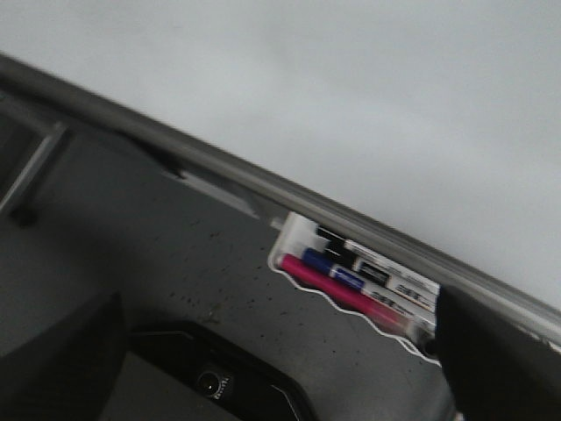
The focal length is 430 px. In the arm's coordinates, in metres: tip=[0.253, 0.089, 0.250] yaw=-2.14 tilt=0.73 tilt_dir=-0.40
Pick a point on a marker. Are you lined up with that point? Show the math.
Marker: pixel (374, 310)
Where the gripper would land, going straight down: (348, 355)
Offset right in the picture ≈ 0.038 m
Offset up in the picture ≈ 0.029 m
Picture right, in the arm's axes = (cos(yaw), sin(yaw)) = (cos(-2.14), sin(-2.14)) = (-0.539, -0.842)
Picture up, in the arm's axes = (-sin(yaw), cos(yaw)) = (0.842, -0.539)
Move = offset right × picture right + offset up × picture up = 0.038 × (-0.539, -0.842) + 0.029 × (0.842, -0.539) = (0.004, -0.048) m
Goal = tip + move = (0.253, 0.089) + (0.004, -0.048) = (0.257, 0.041) m
Distance to move = √(0.004² + (-0.048)²) = 0.048 m
Lined up (within 0.02 m)? 0.048 ≥ 0.02, so no
